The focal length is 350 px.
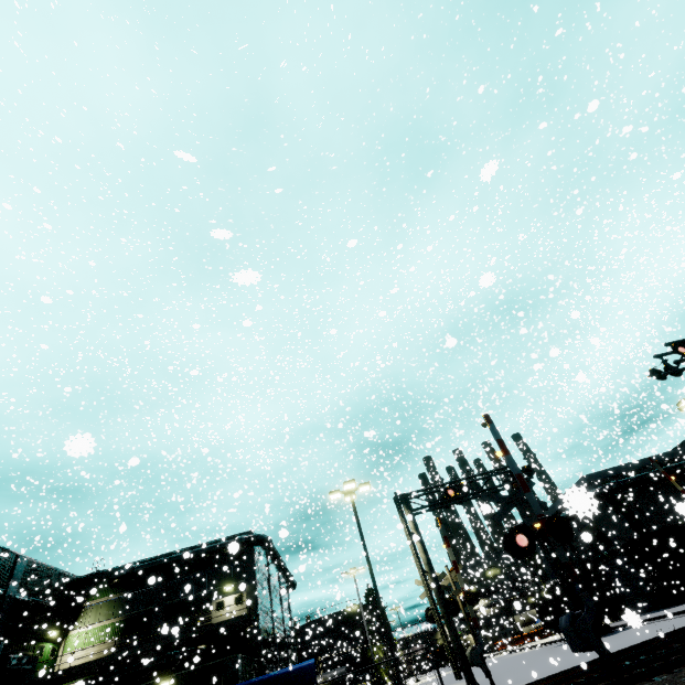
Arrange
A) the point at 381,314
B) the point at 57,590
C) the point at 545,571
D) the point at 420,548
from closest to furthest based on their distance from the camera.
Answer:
the point at 381,314 → the point at 420,548 → the point at 57,590 → the point at 545,571

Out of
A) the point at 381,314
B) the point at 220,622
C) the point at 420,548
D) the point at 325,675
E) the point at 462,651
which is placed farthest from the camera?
the point at 325,675

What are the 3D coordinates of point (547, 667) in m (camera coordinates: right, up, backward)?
(12.23, -19.43, -20.99)

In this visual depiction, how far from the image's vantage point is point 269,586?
38.2 meters

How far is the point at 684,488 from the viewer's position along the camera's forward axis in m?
32.1

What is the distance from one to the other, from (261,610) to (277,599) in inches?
464

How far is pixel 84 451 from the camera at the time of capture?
2.42 meters

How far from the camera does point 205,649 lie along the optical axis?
90.4 ft

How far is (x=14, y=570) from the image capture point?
26.0 metres

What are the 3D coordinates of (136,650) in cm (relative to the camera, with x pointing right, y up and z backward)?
(-1553, -2320, -2634)

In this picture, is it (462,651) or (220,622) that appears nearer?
(462,651)

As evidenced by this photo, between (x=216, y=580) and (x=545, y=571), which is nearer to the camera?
(x=216, y=580)

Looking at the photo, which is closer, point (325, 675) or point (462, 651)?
point (462, 651)

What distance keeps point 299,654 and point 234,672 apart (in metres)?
52.6

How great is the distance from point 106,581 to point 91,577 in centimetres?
166

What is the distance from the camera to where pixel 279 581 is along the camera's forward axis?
45239mm

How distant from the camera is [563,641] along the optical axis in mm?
36327

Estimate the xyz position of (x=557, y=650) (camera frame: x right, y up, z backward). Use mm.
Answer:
(18267, -26187, -29912)

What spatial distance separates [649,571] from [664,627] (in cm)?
1270

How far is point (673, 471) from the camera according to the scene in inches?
1339

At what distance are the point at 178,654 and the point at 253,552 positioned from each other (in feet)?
28.7

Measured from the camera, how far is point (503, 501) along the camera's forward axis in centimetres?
1103

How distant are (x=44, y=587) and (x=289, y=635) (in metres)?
30.0
